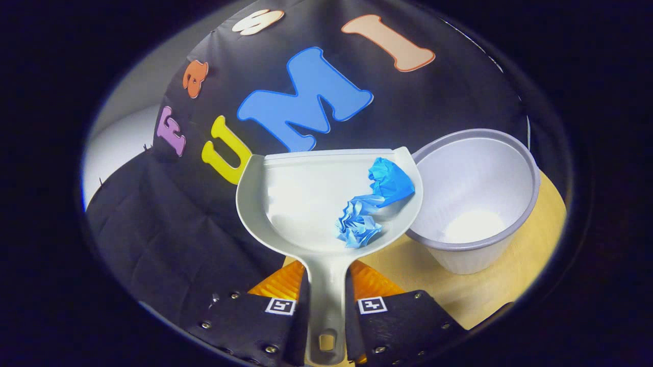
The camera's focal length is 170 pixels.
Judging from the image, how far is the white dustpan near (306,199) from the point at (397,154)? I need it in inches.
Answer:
Close to 4.9 inches.
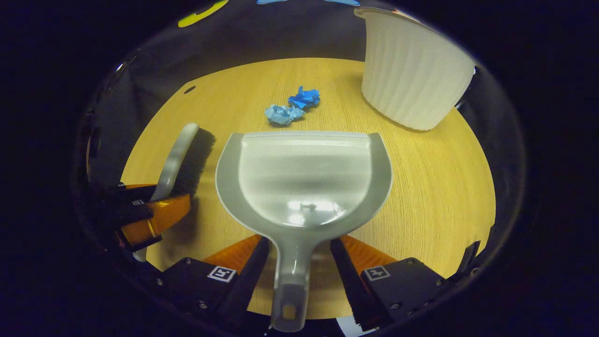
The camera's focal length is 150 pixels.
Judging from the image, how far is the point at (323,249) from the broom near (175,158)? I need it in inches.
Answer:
Close to 8.4 inches.
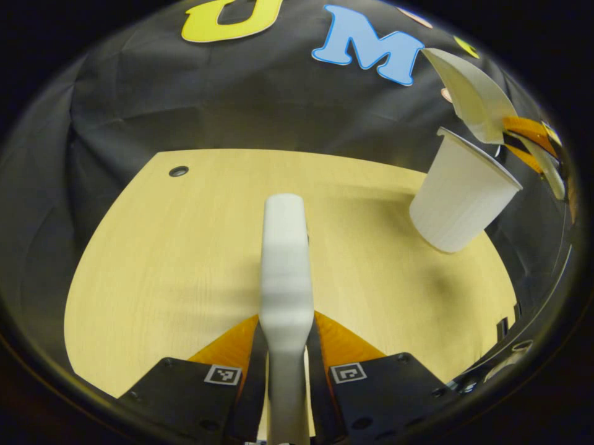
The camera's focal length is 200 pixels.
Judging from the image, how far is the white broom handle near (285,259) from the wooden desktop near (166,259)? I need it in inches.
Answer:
Close to 10.0 inches.
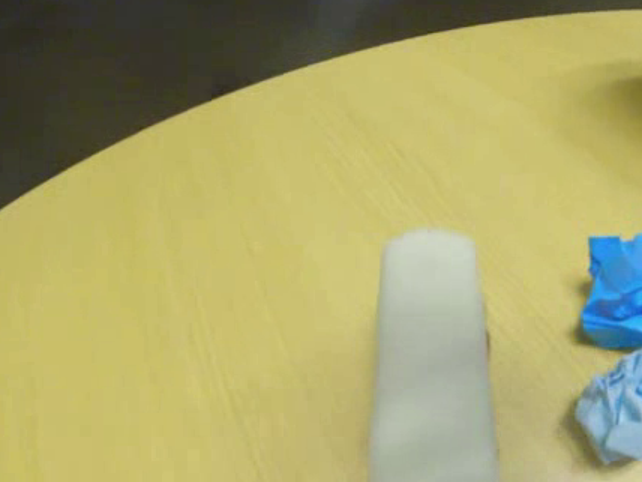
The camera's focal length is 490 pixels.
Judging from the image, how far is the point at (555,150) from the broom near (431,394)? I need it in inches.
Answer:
Close to 8.9 inches.
